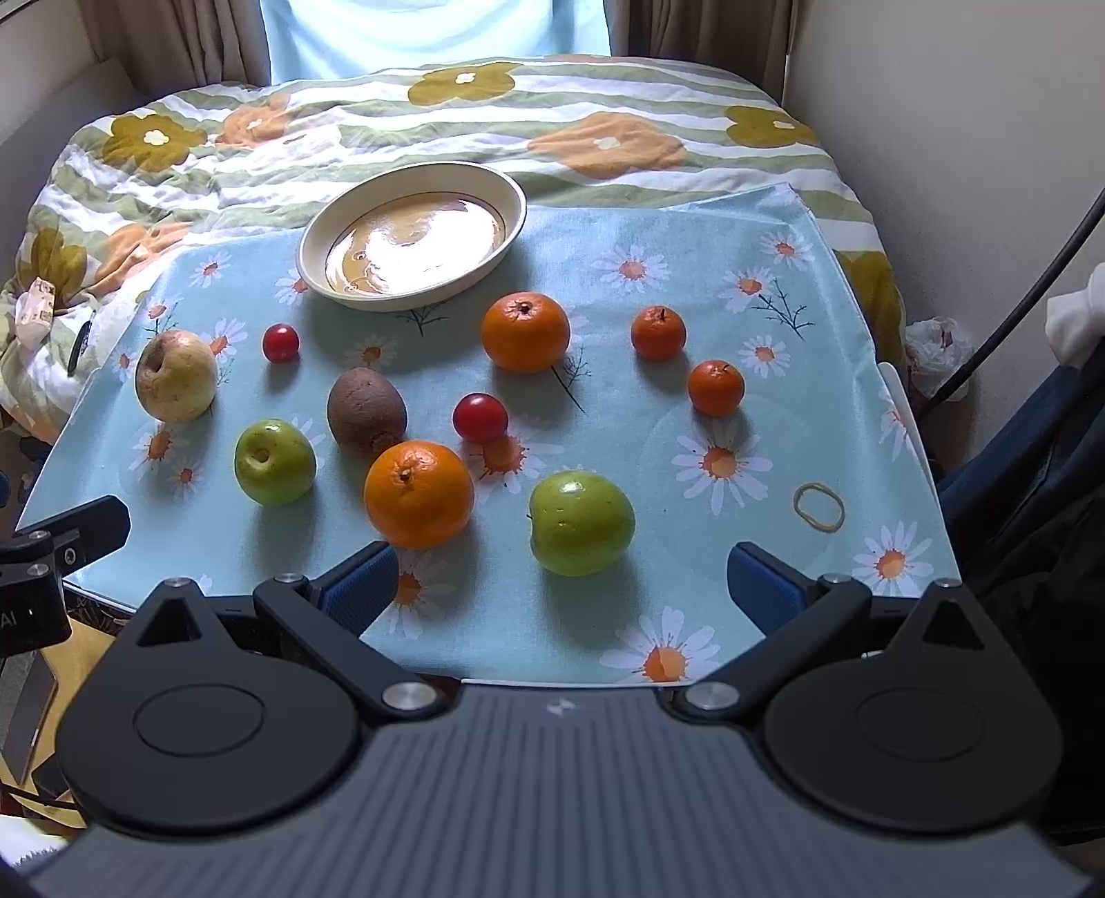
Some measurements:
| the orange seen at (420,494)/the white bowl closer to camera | The orange. |
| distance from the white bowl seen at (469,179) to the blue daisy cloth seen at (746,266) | 26.5 cm. |
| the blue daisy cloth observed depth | 40.4 cm. |
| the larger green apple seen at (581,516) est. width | 5.1 cm. |
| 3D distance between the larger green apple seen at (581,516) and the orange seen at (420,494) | 8.1 cm. |
